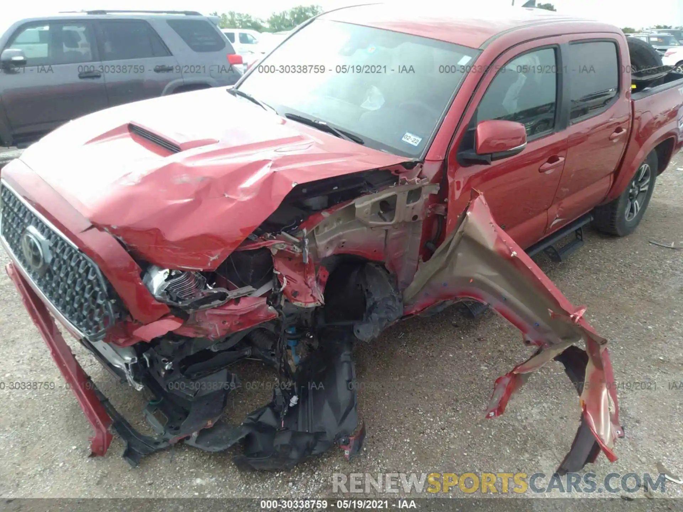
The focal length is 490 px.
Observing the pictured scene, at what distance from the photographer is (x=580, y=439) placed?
233cm

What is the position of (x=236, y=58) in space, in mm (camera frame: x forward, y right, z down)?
(5305, -1135, -2137)

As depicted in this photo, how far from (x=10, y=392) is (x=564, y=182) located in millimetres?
3776

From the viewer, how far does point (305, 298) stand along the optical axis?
2180 mm

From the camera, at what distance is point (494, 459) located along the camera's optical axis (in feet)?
8.46

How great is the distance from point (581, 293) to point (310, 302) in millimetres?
2811

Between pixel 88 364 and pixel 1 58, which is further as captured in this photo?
pixel 1 58

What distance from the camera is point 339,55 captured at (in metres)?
3.15

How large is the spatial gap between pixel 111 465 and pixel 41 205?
51.0 inches

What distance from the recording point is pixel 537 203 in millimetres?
3334

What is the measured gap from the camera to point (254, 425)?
2.43 meters

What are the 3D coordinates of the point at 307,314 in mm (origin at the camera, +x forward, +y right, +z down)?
(2605, -183, 310)

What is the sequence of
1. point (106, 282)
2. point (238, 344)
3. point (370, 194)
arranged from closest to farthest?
point (106, 282), point (370, 194), point (238, 344)

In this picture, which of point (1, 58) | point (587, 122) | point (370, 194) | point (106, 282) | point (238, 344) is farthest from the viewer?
point (1, 58)

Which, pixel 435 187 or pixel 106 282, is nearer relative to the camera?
pixel 106 282

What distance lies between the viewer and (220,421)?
8.11 feet

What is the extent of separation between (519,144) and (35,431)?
2.95m

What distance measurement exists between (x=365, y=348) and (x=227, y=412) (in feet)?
3.28

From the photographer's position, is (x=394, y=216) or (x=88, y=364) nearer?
(x=394, y=216)

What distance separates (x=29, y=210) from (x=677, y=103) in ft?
17.4

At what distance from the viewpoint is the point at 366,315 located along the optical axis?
2.70m

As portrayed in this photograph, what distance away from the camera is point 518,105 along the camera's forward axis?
9.87 ft

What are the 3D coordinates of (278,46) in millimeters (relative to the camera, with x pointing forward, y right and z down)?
(3607, -463, -1548)
